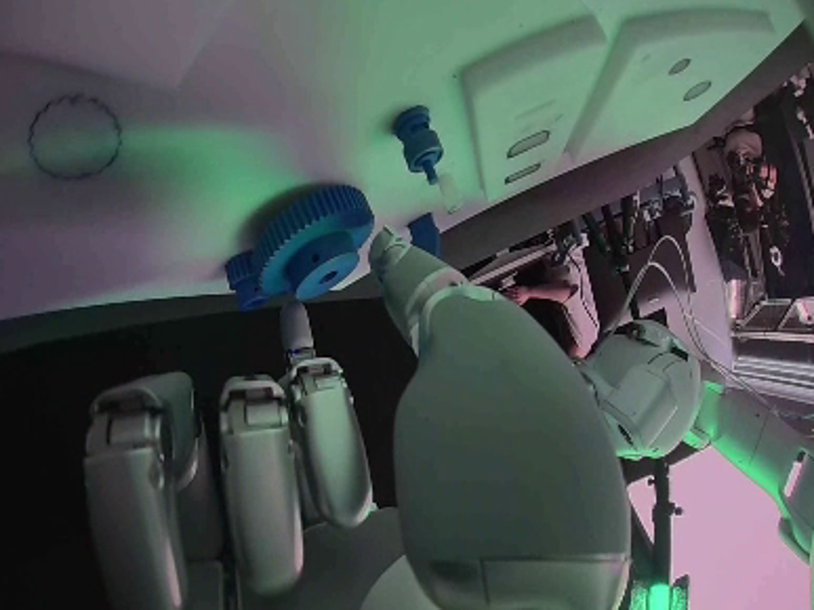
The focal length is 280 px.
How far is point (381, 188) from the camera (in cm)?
13.0
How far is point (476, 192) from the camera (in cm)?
17.7
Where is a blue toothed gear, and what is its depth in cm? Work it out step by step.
Pixel: (312, 245)
Endpoints: (256, 282), (368, 207)
Size in pixels = sqrt((368 - 256)^2 + (282 - 207)^2) = 135 px
True size: about 5.6 cm
Distance from the camera = focal length * true size / size in pixels = 280 * 5.6 / 135 = 11.6 cm
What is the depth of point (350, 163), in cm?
10.1
